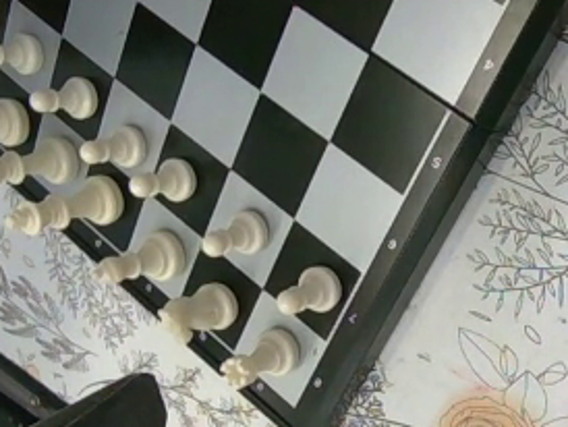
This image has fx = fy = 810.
I'm wondering how far the point at column 258, row 90 is from the point at column 523, row 417. Use cm. A rough figure will do.
Answer: 14 centimeters
Need depth of the point at column 83, row 100 from the camera. Use cm. A rough figure will do.
Answer: 33 centimeters
the point at column 523, row 417 vs the point at column 108, row 156, which is further away
Answer: The point at column 108, row 156
I'm trying to figure out how much farther back the point at column 3, row 96 is than the point at column 423, row 305. Any idea? Use cm. A rough figure will do.
Answer: 9 centimeters
